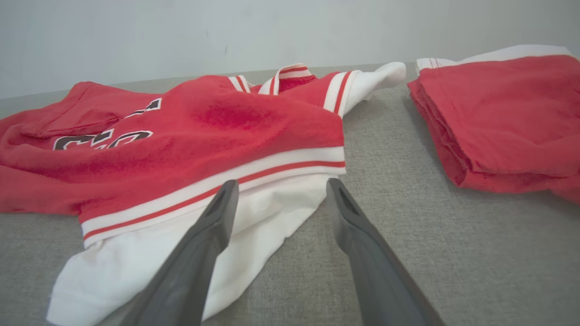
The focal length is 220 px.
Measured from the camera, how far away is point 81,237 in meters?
0.143

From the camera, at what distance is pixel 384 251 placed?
0.233 ft

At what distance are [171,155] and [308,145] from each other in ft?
0.315

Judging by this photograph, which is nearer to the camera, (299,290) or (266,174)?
(299,290)

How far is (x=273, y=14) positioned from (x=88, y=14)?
1.320 feet

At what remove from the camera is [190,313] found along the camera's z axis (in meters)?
0.063

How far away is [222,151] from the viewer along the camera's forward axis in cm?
14.9

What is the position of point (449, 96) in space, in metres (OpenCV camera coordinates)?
(0.126, -0.066, 0.171)

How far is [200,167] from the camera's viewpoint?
148 millimetres

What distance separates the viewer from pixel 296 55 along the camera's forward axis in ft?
1.651

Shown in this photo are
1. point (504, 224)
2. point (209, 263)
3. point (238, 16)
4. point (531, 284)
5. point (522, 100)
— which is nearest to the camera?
point (209, 263)

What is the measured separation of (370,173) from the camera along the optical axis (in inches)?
6.51

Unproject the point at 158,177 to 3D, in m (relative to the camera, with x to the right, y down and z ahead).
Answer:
(-0.092, -0.002, 0.152)

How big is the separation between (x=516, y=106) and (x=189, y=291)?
233 mm

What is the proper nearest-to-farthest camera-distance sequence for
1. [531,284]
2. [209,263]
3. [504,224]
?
1. [209,263]
2. [531,284]
3. [504,224]

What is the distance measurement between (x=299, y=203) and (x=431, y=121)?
0.126 m

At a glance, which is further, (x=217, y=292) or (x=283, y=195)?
(x=283, y=195)

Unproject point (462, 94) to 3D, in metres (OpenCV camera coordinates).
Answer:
(0.136, -0.068, 0.169)

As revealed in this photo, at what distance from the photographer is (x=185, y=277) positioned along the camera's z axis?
6.5 centimetres

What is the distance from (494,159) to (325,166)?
0.329 feet

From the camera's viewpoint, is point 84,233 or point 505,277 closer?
point 505,277

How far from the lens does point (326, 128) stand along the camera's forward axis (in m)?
0.140

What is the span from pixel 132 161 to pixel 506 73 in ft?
1.002
